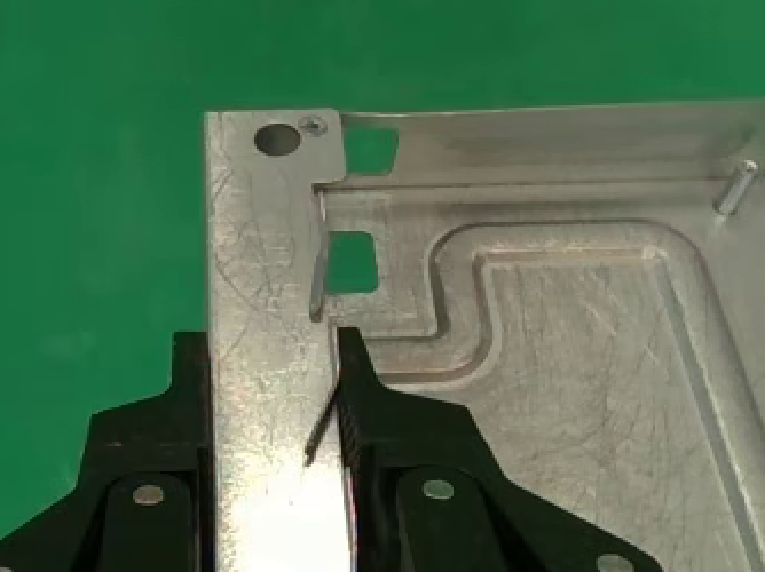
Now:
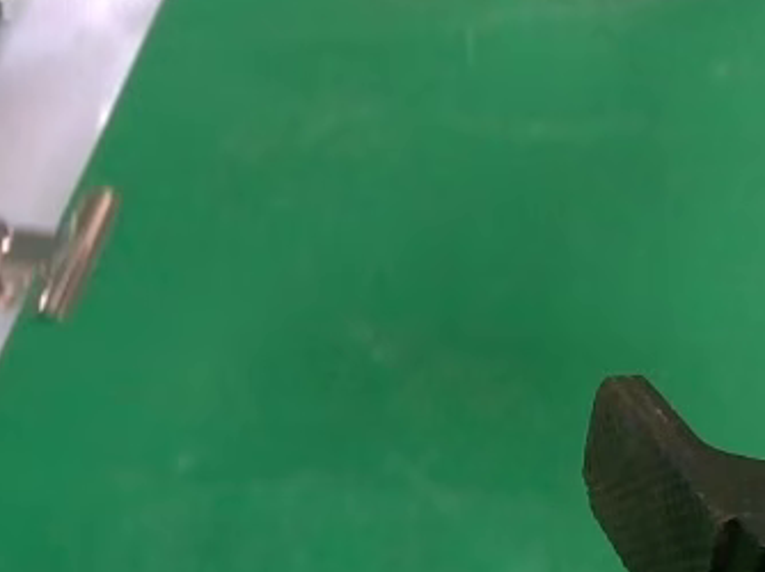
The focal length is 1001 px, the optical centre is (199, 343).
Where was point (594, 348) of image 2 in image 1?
out of view
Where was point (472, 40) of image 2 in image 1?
out of view
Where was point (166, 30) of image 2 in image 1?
out of view
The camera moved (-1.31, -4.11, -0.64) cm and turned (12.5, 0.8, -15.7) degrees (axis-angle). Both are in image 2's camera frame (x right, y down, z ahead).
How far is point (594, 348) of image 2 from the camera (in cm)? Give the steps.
Match in image 1: out of view, so can't triangulate
Depth by eye ≈ 35.3 cm
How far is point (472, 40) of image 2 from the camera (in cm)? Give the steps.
Match in image 1: out of view, so can't triangulate
Depth by eye ≈ 48.3 cm
